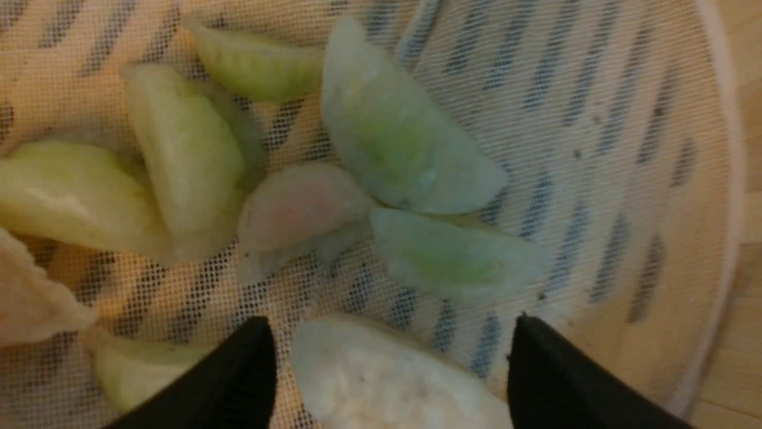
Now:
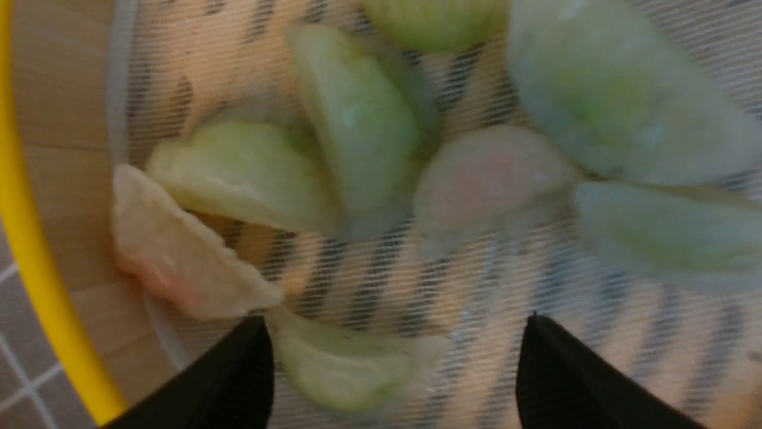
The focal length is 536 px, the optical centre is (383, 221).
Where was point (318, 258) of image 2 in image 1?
[138, 284]
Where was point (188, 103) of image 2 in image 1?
[9, 127]
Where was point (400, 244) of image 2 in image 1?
[223, 268]
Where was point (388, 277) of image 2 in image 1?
[209, 301]
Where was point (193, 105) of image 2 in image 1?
[13, 129]
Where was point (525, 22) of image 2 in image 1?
[335, 81]
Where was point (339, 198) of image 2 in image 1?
[165, 218]
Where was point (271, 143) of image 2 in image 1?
[98, 161]
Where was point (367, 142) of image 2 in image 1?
[195, 166]
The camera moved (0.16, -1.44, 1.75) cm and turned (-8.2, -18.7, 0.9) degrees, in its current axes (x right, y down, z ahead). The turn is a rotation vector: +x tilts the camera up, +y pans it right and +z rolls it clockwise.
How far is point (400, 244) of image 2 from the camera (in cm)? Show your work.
Match in image 1: (223, 268)
Lens distortion: small
Corrected for the turn = (223, 268) rotated by (8.2, 18.7, -0.9) degrees = (403, 191)
Parallax in y = 191 − 244 = -53 px
Pixels from centre = 191 − 221 = -30 px
Depth = (focal length × move down − pixels from centre × move ahead) ÷ parallax = (536 × (-1.44) − (-30) × 1.75) ÷ (-53) = (-771.84 − (-52.5)) ÷ (-53) = -719.34 ÷ (-53) = 13.6 cm
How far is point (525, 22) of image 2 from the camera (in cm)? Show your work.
Match in image 1: (335, 81)
Lens distortion: small
Corrected for the turn = (335, 81) rotated by (8.2, 18.7, -0.9) degrees = (512, -11)
Parallax in y = -11 − 22 = -33 px
Pixels from centre = -11 − 221 = -232 px
Depth = (focal length × move down − pixels from centre × move ahead) ÷ parallax = (536 × (-1.44) − (-232) × 1.75) ÷ (-33) = (-771.84 − (-406)) ÷ (-33) = -365.84 ÷ (-33) = 11.1 cm
